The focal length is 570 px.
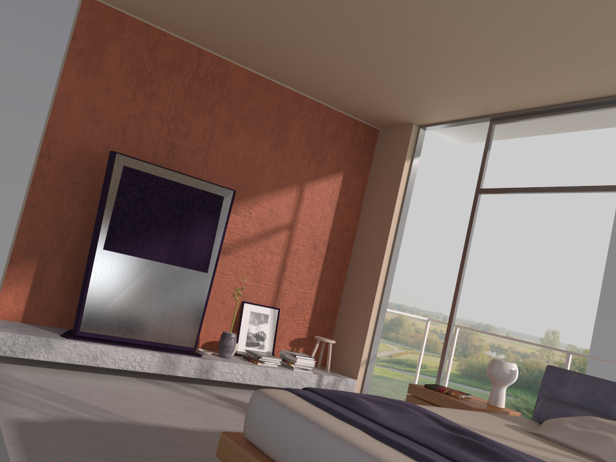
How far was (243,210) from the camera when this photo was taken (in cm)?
596

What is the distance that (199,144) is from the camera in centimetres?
567

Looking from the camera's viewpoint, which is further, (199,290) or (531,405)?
(531,405)

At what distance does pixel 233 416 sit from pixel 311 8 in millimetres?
3188

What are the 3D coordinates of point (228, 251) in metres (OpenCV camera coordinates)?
(-0.81, 0.21, 5.89)

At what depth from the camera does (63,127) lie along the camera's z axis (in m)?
4.97

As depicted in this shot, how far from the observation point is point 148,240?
4.98 meters

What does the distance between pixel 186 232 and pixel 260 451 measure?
2.85 metres

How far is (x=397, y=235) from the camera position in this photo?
6.33 meters

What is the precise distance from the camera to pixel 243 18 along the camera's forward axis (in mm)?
4802

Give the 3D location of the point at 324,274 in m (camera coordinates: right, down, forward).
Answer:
(0.18, 0.50, 6.55)

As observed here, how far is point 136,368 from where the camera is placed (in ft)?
15.8

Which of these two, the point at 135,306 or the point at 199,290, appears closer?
the point at 135,306

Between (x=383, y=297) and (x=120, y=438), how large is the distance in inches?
139

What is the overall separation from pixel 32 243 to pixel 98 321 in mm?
892

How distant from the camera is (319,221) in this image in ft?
21.3

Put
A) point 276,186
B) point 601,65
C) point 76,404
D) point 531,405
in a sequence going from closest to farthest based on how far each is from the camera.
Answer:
1. point 76,404
2. point 601,65
3. point 276,186
4. point 531,405

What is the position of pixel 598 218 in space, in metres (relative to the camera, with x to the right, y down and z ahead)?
(11.38, -0.51, 22.55)

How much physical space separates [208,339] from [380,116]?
307cm

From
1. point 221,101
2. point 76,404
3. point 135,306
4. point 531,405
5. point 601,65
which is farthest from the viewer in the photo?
point 531,405

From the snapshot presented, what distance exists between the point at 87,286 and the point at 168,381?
3.77 ft

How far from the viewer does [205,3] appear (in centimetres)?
469

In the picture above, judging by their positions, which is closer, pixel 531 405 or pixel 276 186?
pixel 276 186
